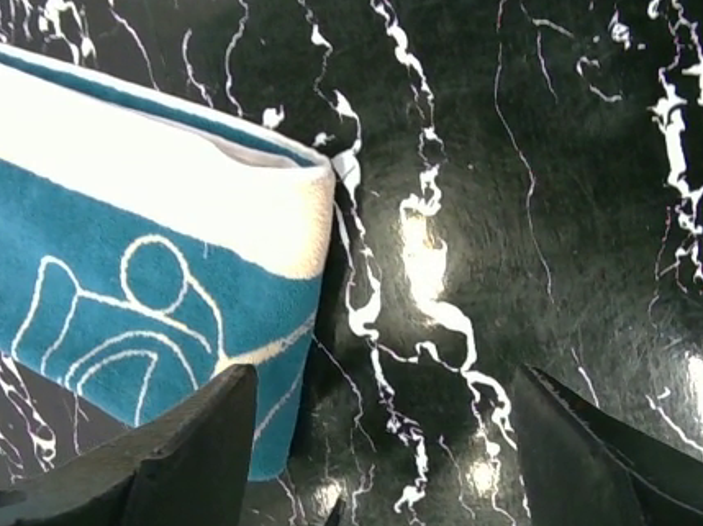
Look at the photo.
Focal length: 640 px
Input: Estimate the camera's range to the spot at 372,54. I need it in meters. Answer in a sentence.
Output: Relative to the camera, the spot at 372,54 sits at a depth of 0.299 meters.
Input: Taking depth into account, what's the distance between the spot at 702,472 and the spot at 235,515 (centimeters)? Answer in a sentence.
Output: Measured in 3D, the distance from the spot at 702,472 to the spot at 235,515 is 8.7 centimeters.
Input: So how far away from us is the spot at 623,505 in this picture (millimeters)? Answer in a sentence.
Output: The estimated depth of the spot at 623,505 from the camera is 78 millimeters.
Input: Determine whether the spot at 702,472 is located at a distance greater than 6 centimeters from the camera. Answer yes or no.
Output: yes
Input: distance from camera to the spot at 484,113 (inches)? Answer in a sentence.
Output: The camera is separated from the spot at 484,113 by 11.1 inches.
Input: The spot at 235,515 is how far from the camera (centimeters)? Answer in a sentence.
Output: The spot at 235,515 lies at roughly 12.8 centimeters from the camera.
